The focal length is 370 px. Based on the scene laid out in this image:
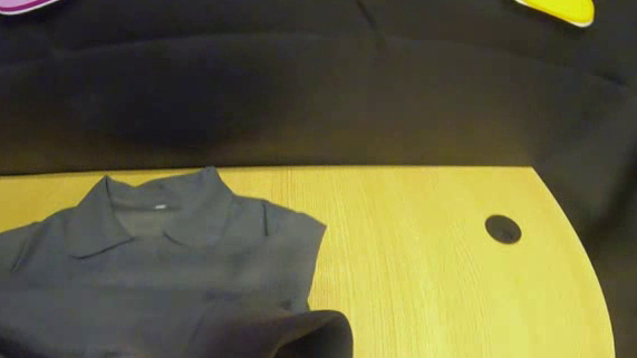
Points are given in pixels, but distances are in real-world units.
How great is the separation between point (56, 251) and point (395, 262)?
40.9cm

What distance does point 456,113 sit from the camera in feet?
1.439

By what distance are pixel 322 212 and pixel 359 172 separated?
107 millimetres

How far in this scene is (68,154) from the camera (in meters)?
0.441

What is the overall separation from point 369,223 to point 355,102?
163 mm

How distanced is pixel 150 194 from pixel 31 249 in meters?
0.185

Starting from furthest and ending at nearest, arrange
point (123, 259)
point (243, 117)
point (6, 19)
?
1. point (243, 117)
2. point (123, 259)
3. point (6, 19)

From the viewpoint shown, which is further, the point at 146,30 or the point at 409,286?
the point at 409,286

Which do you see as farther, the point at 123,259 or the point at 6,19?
the point at 123,259

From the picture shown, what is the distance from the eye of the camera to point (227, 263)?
360mm

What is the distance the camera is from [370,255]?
1.307ft

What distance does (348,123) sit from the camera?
0.446 m

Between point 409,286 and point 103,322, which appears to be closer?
point 103,322

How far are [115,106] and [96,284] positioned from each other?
0.246m

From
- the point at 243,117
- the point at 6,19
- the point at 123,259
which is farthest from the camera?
the point at 243,117

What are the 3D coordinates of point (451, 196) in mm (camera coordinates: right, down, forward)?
(194, 24, 488)

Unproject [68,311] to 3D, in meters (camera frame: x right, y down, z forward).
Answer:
(-0.240, 0.156, 0.270)

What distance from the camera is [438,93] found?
16.09 inches

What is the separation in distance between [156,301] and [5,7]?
0.386 metres

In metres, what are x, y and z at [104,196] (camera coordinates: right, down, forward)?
(-0.290, 0.026, 0.423)

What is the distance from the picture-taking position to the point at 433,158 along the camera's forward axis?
51.8cm

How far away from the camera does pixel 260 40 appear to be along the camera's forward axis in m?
0.329

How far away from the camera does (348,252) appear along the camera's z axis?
1.316 ft
